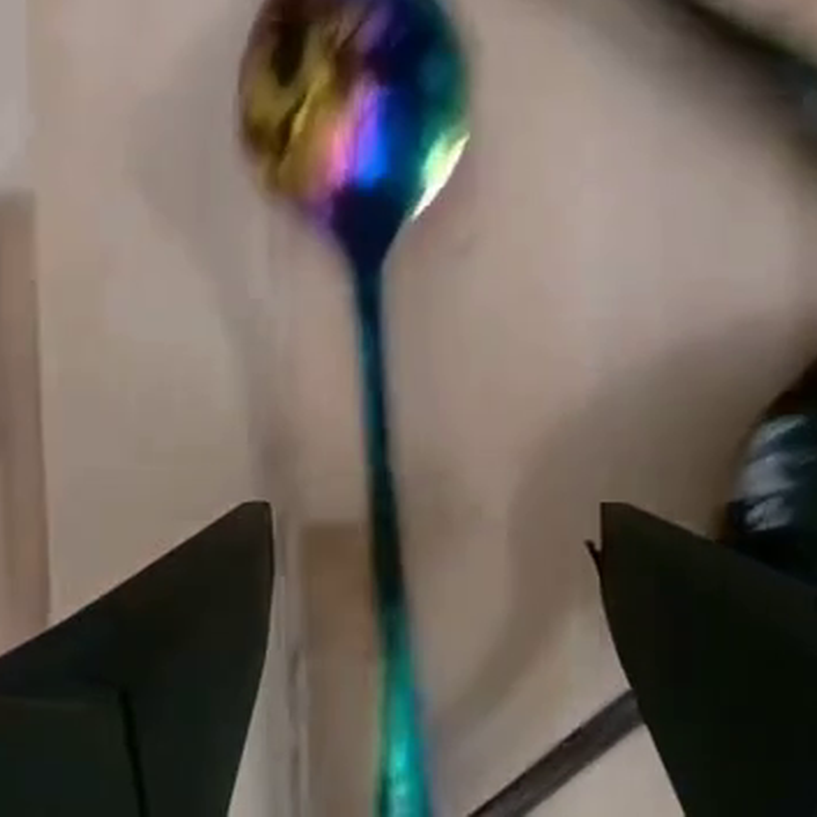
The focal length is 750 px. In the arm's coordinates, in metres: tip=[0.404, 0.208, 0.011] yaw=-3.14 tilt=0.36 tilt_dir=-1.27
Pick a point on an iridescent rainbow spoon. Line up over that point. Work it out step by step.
Iridescent rainbow spoon: pixel (350, 68)
Spot straight below the gripper: (447, 510)
Offset right in the image ~ -0.015 m
Offset up in the image ~ 0.066 m
Image right, in the arm's axes = (cos(yaw), sin(yaw)) = (cos(-3.14), sin(-3.14)) = (-1.000, -0.002)
Image up, in the arm's axes = (-sin(yaw), cos(yaw)) = (0.002, -1.000)
Move = offset right * image right + offset up * image up = -0.015 * (-1.000, -0.002) + 0.066 * (0.002, -1.000) = (0.015, -0.066) m
New position = tip + move = (0.404, 0.208) + (0.015, -0.066) = (0.419, 0.142) m
Length of the move = sqrt(0.015**2 + (-0.066)**2) = 0.068 m
Lined up to begin with (within 0.02 m)? 0.068 >= 0.02, so no
